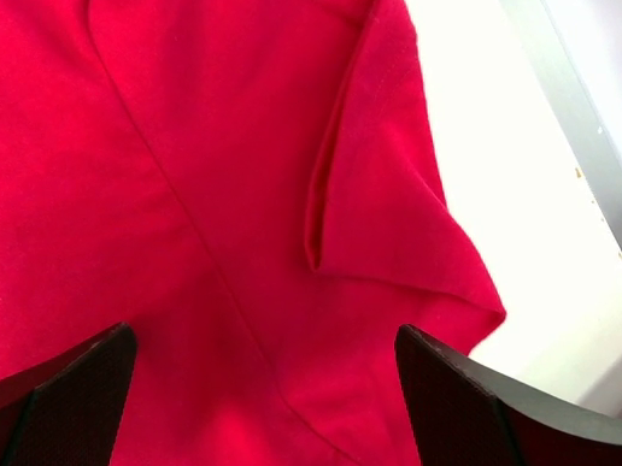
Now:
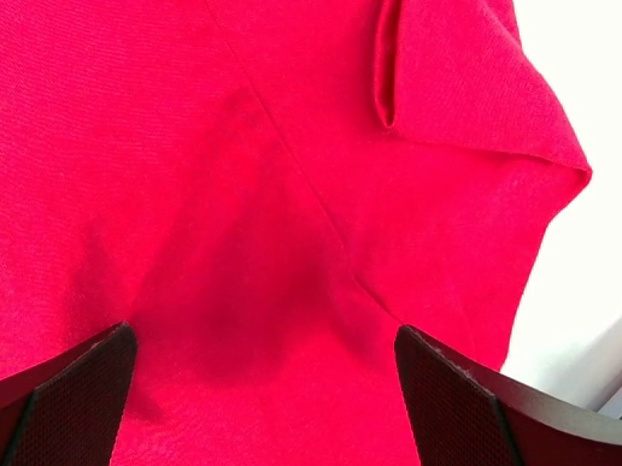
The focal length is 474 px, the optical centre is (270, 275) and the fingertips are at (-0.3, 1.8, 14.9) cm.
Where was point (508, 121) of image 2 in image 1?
[432, 263]
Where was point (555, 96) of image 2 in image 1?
[473, 246]
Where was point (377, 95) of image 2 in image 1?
[307, 240]
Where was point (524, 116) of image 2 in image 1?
[447, 260]
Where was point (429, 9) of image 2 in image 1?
[358, 165]
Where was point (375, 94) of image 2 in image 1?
[305, 239]
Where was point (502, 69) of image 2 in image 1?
[426, 220]
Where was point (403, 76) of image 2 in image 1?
[331, 221]
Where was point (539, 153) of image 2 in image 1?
[459, 293]
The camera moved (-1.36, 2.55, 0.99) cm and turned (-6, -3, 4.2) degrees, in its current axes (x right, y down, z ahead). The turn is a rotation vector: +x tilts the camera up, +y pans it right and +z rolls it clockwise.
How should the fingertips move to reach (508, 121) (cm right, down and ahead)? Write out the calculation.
Same point in image 1: (432, 263)
Lens distortion: small
Corrected for the turn = (432, 263) rotated by (6, 3, -4.2) degrees = (459, 199)
Shift in y = 199 - 121 = 78 px
Pixels from centre = 199 - 275 = -76 px
Depth = (focal length * move down - pixels from centre * move ahead) / shift = (474 * 2.55 - (-76) * 0.99) / 78 = (1208.7 - (-75.24)) / 78 = 1283.94 / 78 = 16.5 cm
Right of the camera = (x - centre x) * depth / focal length = (508 - 270) * 16.5 / 474 = 8.3 cm
Down from the camera = (y - centre y) * depth / focal length = (121 - 275) * 16.5 / 474 = -5.4 cm
Offset = (right, down, depth) - fingertips = (8.3, -5.4, 16.5) - (-0.3, 1.8, 14.9) = (8.6, -7.2, 1.6) cm
Would closing now pinch that exact spot? no
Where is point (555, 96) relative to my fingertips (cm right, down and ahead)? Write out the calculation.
Same point in image 1: (473, 246)
Lens distortion: small
Corrected for the turn = (473, 246) rotated by (6, 3, -4.2) degrees = (501, 178)
Shift in y = 178 - 96 = 82 px
Pixels from centre = 178 - 275 = -97 px
Depth = (focal length * move down - pixels from centre * move ahead) / shift = (474 * 2.55 - (-97) * 0.99) / 82 = (1208.7 - (-96.03)) / 82 = 1304.73 / 82 = 15.9 cm
Right of the camera = (x - centre x) * depth / focal length = (555 - 270) * 15.9 / 474 = 9.6 cm
Down from the camera = (y - centre y) * depth / focal length = (96 - 275) * 15.9 / 474 = -6.0 cm
Offset = (right, down, depth) - fingertips = (9.6, -6.0, 15.9) - (-0.3, 1.8, 14.9) = (9.9, -7.8, 1.0) cm
Would closing now pinch that exact spot? no
